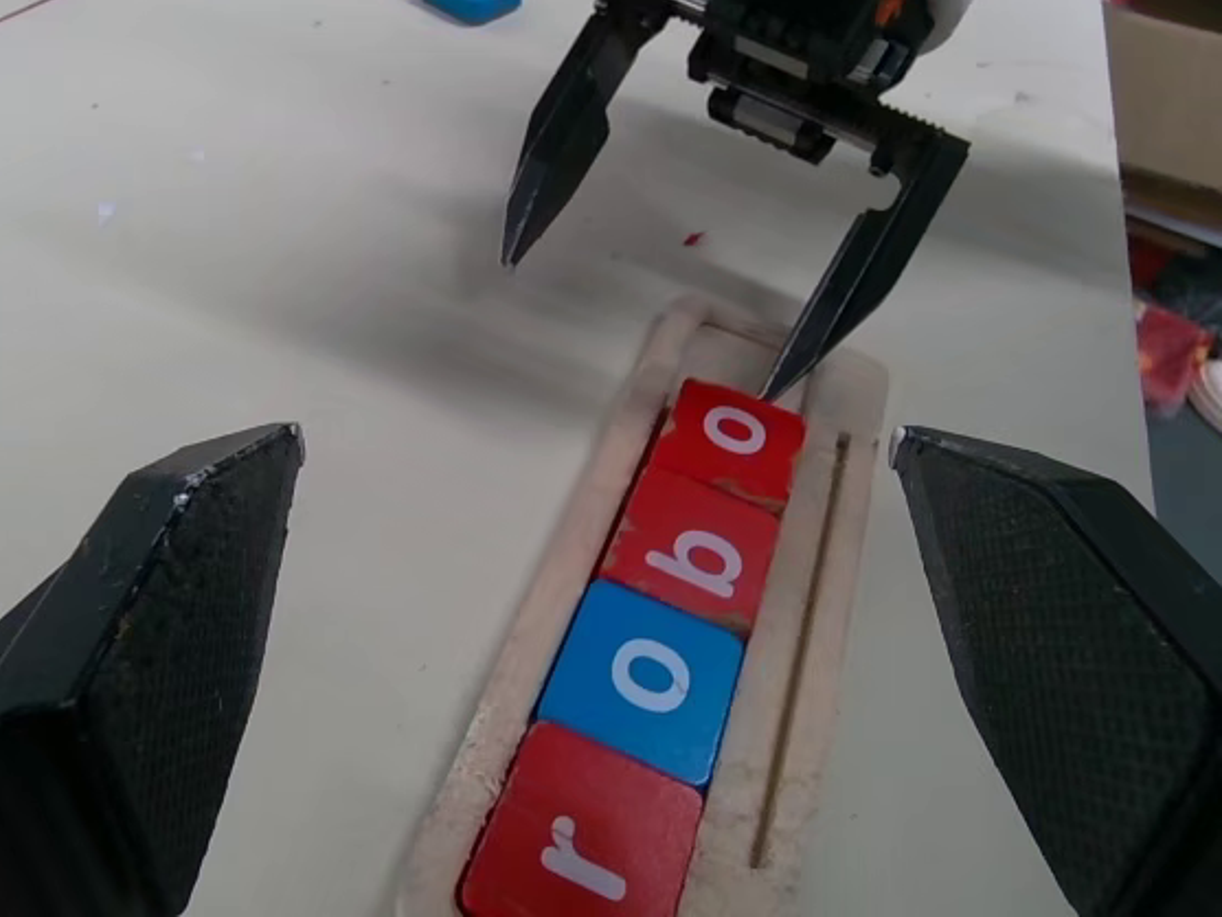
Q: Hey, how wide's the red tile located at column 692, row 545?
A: 3.1cm
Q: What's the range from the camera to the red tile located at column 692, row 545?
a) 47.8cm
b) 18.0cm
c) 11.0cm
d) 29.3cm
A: b) 18.0cm
